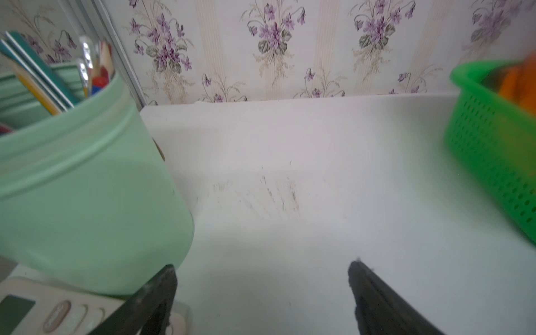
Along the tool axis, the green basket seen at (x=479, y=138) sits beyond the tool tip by 15.6cm.
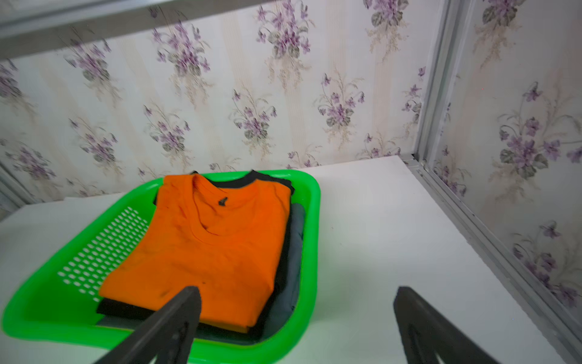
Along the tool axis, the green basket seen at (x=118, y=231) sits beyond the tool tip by 21.4cm.
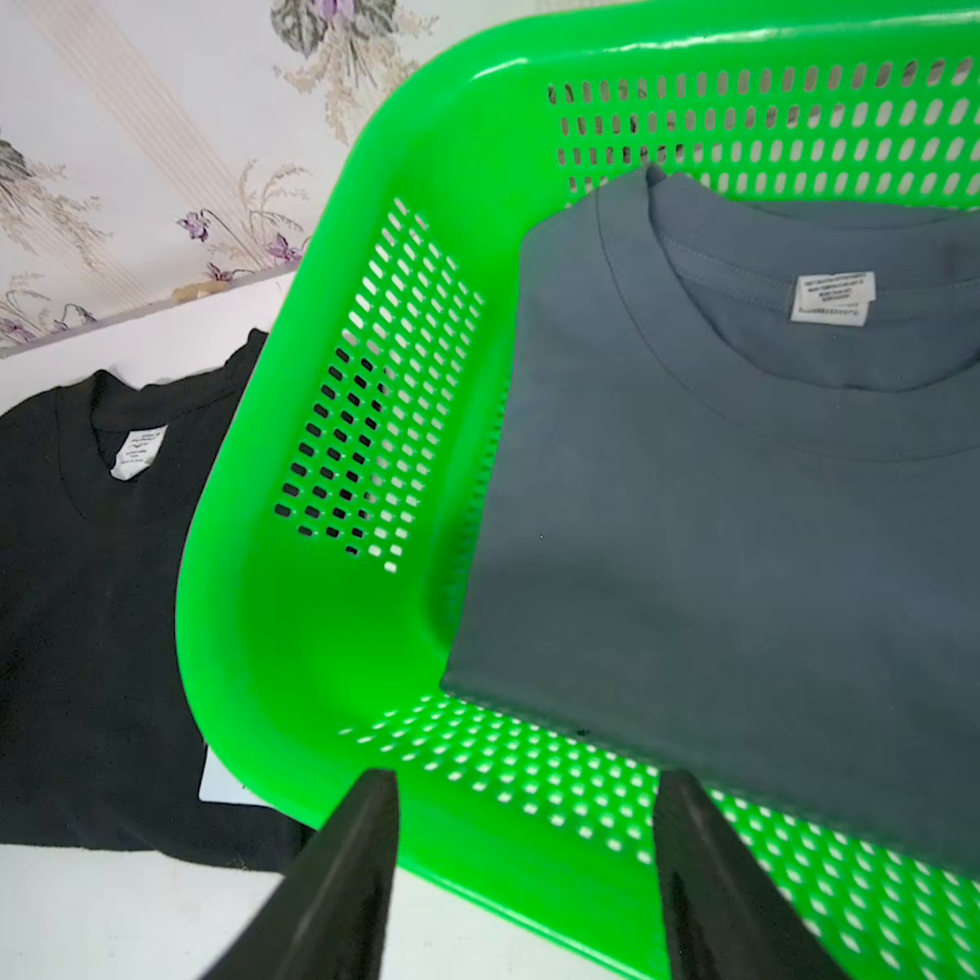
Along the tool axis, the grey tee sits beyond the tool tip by 9.2cm.
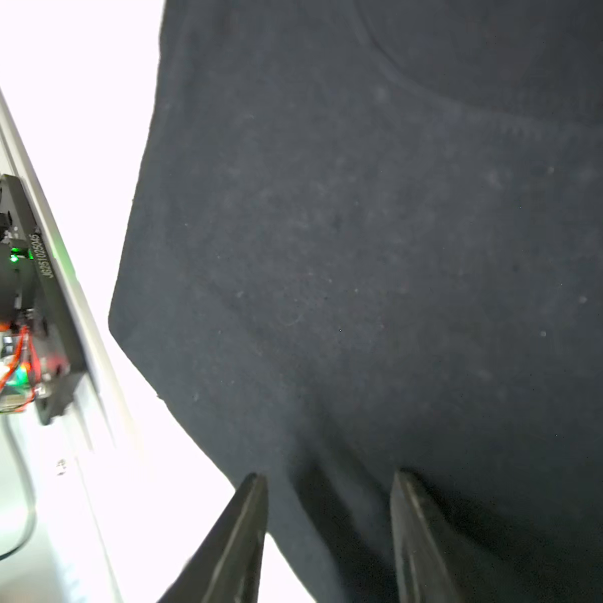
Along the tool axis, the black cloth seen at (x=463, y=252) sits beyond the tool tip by 1.8cm.
